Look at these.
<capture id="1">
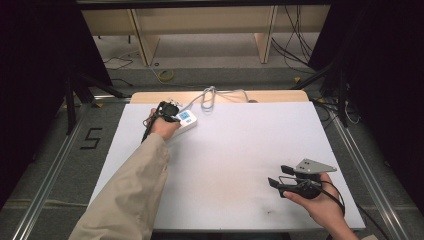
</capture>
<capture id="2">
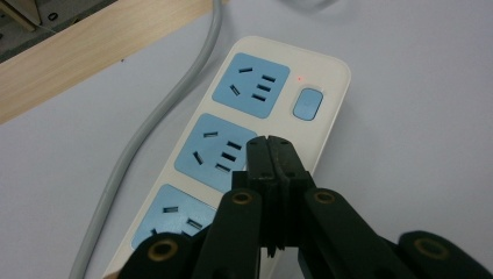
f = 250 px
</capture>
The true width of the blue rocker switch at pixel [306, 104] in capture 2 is 1.1 centimeters.
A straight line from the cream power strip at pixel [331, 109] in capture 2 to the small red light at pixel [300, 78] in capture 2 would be 2.4 centimeters long.
